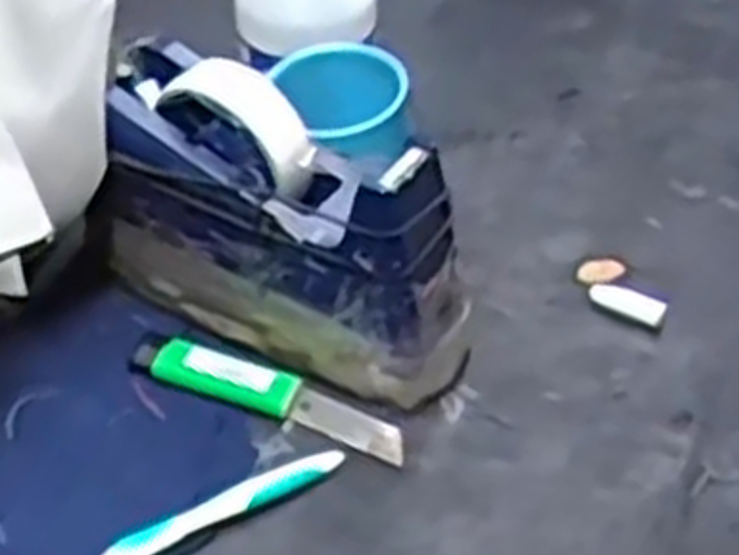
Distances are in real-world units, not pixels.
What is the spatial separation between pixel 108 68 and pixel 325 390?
18.2cm

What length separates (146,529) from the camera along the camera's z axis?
1.919 feet

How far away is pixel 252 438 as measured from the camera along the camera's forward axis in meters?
0.639

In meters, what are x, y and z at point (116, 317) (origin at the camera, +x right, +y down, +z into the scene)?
(-0.125, 0.020, 0.681)

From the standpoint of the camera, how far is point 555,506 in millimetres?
616

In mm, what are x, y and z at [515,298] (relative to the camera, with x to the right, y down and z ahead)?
(71, 10, 700)

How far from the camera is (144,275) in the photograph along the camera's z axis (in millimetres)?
689

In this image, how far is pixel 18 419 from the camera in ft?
2.046

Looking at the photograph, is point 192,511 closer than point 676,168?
Yes

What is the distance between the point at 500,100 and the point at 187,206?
0.822 feet

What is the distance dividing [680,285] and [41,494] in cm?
32.3

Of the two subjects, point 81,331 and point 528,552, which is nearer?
point 528,552

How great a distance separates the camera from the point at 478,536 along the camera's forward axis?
59.9 cm

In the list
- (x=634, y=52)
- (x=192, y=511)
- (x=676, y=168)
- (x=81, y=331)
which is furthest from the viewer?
(x=634, y=52)

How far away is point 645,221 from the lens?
2.428 feet

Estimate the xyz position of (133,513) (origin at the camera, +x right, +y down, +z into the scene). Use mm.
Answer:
(-103, 103, 608)

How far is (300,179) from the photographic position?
24.77 inches

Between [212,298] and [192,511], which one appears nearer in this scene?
[192,511]

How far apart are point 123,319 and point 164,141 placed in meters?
0.098

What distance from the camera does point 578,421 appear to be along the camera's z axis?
0.651 meters

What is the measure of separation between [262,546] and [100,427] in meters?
0.099

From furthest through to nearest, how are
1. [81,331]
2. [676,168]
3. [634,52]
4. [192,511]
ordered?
1. [634,52]
2. [676,168]
3. [81,331]
4. [192,511]

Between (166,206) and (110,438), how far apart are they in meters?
0.111
